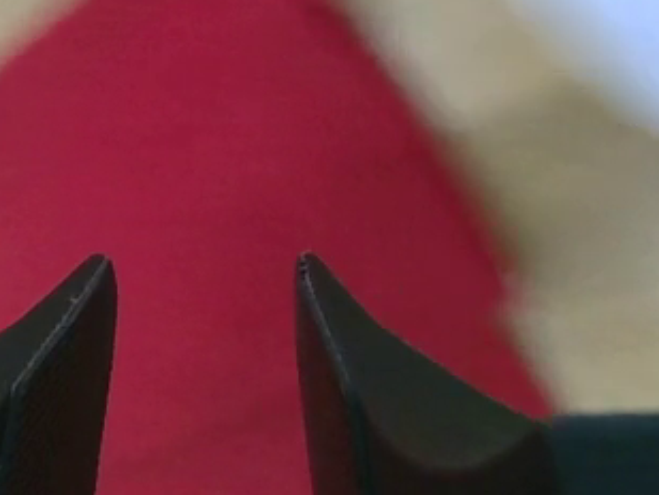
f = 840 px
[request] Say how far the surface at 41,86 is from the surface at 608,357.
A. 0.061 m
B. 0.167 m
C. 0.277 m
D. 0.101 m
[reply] B
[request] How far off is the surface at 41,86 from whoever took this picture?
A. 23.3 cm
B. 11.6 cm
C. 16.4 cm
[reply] A
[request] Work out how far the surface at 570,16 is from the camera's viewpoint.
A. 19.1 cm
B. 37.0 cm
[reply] A
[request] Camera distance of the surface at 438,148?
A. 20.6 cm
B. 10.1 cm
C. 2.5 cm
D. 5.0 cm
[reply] A
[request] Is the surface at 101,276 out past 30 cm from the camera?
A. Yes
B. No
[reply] B
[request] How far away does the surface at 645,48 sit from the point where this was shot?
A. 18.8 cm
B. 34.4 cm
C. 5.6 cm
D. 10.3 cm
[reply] A
